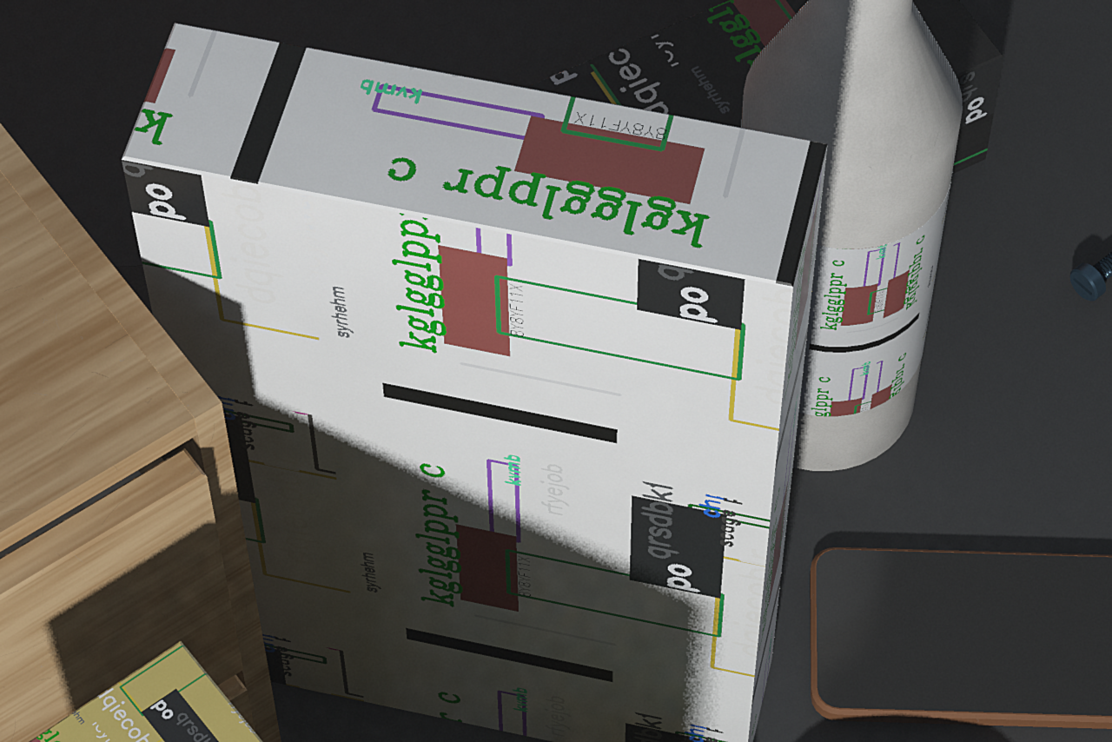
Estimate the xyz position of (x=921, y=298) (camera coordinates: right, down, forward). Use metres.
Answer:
(0.134, -0.027, 1.169)

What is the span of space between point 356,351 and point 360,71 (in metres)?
0.092

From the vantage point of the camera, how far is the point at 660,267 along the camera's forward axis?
0.908 metres

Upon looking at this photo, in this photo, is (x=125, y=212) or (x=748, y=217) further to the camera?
(x=125, y=212)

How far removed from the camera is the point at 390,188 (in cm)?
92.0

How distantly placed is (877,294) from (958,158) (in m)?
0.185

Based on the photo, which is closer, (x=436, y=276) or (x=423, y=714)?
(x=436, y=276)

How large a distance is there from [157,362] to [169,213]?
0.045m

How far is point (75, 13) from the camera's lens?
4.495ft

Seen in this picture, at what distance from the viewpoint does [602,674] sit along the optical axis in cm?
112.5

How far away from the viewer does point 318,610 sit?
1136mm

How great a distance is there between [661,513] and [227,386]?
0.145 m

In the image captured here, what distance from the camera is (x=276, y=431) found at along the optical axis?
103.7 cm

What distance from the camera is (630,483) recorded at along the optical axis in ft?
3.319

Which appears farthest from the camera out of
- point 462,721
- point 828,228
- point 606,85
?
point 606,85

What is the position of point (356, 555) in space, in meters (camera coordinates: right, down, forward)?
(-0.068, 0.063, 1.095)

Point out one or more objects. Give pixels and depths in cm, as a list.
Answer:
- box (488, 380): 98.0 cm

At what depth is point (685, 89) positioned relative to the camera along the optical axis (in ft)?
4.127
